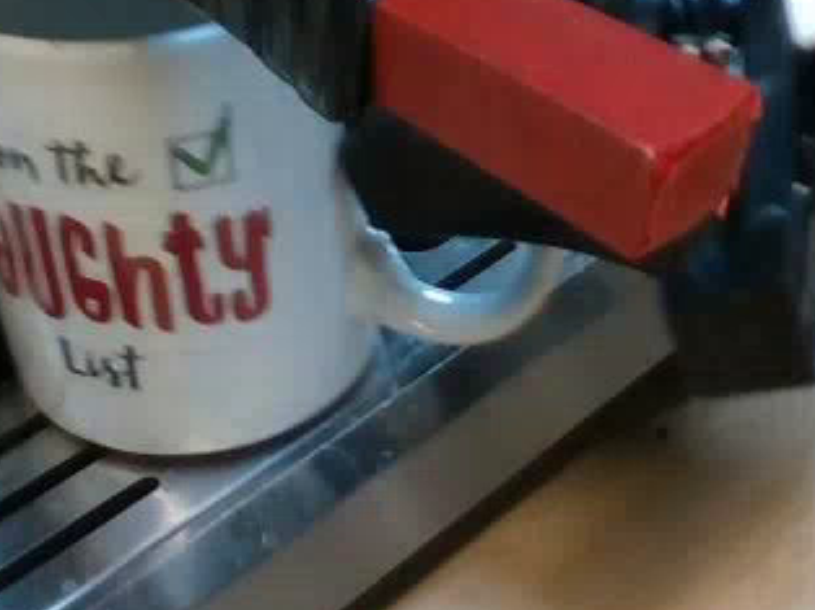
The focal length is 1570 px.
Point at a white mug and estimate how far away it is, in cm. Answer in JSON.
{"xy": [193, 279], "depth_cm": 29.6}
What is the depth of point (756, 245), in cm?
22.2
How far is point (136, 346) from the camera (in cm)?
30.5
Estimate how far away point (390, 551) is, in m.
0.345
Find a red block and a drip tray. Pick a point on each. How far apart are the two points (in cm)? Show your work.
Red block: pixel (603, 123), depth ≈ 17.5 cm
Drip tray: pixel (141, 585), depth ≈ 30.4 cm
Offset across the image ≈ 10.7 cm
Depth offset = 30.4 − 17.5 = 12.9 cm
Straight-line distance = √(offset across the image² + depth offset²) = √(10.7² + 12.9²) = 16.8 cm
